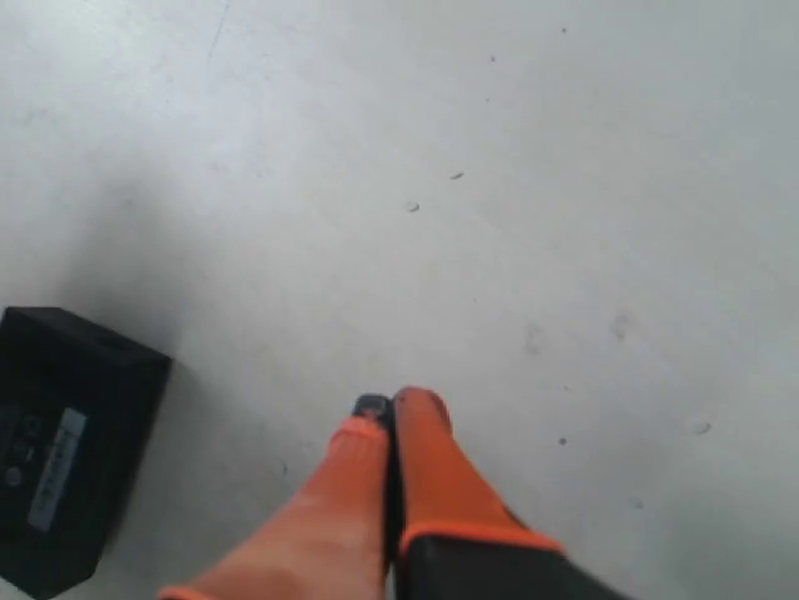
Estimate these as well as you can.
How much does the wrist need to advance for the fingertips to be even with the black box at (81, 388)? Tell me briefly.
Approximately 7.9 centimetres.
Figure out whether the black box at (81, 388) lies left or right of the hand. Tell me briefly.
Left.
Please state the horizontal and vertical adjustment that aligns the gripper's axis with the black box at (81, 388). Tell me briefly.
Move the gripper 10.3 centimetres left and 3.5 centimetres down.
